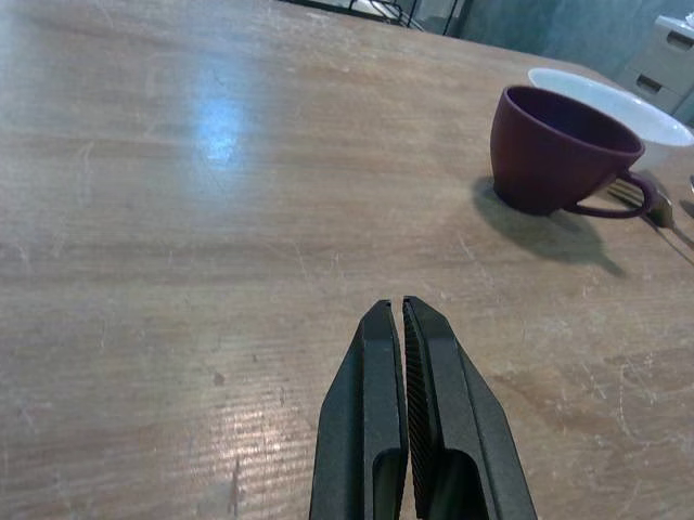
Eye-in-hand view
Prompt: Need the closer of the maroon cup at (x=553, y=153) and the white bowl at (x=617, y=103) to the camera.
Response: the maroon cup

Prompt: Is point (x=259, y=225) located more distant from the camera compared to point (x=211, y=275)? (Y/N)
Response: Y

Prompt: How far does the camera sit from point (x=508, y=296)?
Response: 228 mm

